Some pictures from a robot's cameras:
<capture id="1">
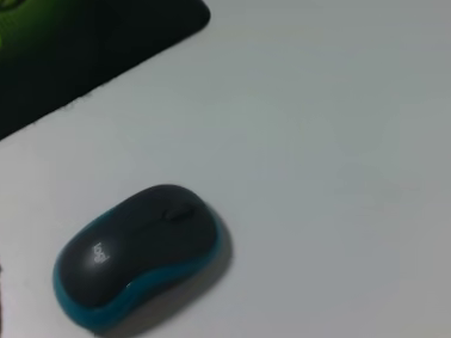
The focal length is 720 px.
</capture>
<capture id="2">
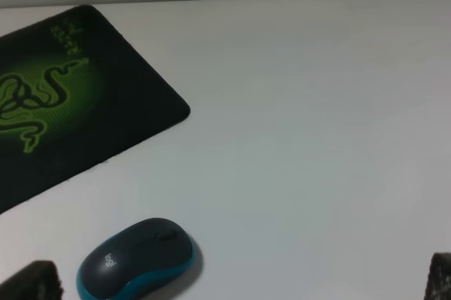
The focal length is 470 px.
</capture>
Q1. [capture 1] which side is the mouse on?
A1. left

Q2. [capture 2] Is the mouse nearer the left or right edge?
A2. left

